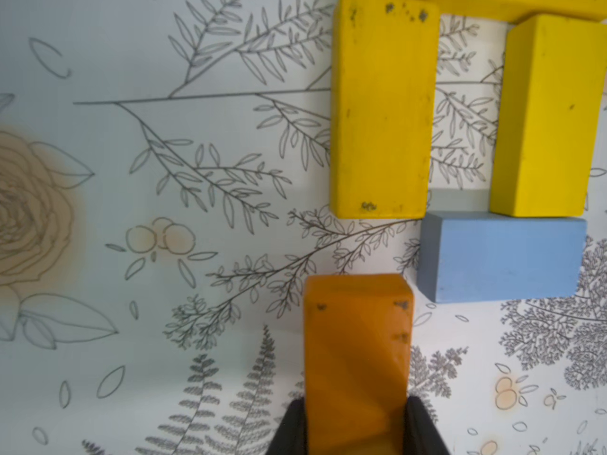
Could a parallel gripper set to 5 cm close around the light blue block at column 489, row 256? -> yes
